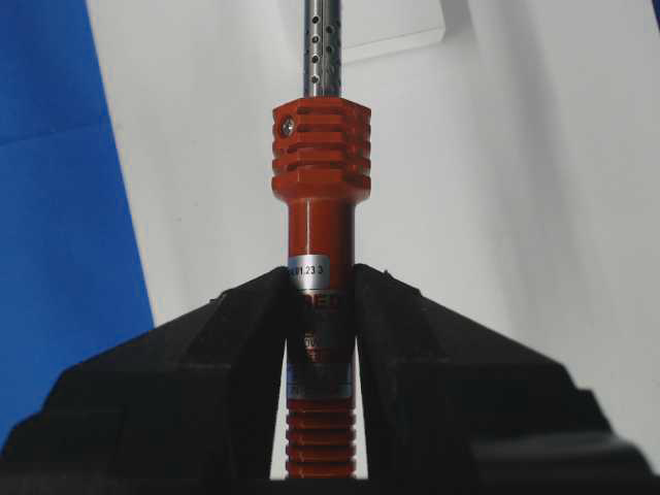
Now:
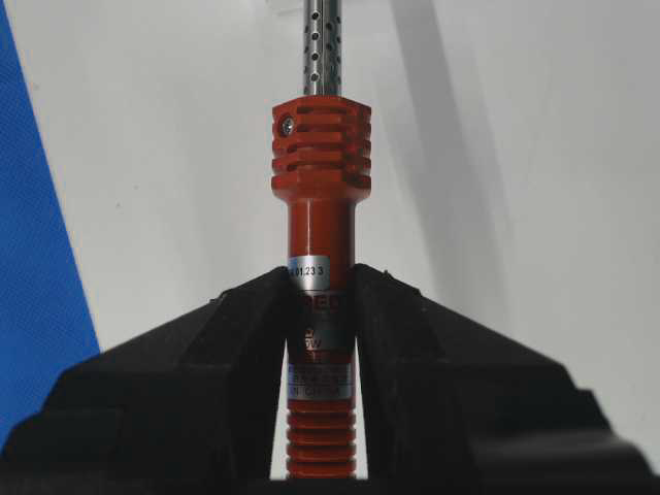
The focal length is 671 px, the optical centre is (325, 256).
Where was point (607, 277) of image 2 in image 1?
[584, 281]
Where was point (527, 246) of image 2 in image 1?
[516, 254]
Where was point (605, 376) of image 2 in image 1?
[587, 366]
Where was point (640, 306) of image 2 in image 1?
[613, 306]
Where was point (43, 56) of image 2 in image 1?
[129, 102]
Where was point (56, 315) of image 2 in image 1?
[121, 314]
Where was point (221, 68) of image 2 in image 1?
[268, 111]
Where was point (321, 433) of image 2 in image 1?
moved
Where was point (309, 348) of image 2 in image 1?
moved
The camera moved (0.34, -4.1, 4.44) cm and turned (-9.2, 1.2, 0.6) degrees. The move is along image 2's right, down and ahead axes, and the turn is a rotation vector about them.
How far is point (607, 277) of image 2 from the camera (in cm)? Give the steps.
Same point in image 1: (584, 281)
Lens distortion: small
Without the rotation = (584, 281) rotated by (9.2, -1.2, -0.6) degrees = (569, 170)
Disparity in y = 170 - 277 = -107 px
Pixels from centre = 170 - 256 = -86 px
Depth = (focal length * move down - pixels from centre * move ahead) / disparity = (671 * (-4.1) - (-86) * 4.44) / (-107) = (-2751.1 - (-381.84)) / (-107) = -2369.26 / (-107) = 22.1 cm
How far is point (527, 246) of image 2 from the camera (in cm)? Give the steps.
Same point in image 1: (516, 254)
Lens distortion: small
Without the rotation = (516, 254) rotated by (9.2, -1.2, -0.6) degrees = (503, 144)
Disparity in y = 144 - 246 = -102 px
Pixels from centre = 144 - 256 = -112 px
Depth = (focal length * move down - pixels from centre * move ahead) / disparity = (671 * (-4.1) - (-112) * 4.44) / (-102) = (-2751.1 - (-497.28)) / (-102) = -2253.82 / (-102) = 22.1 cm
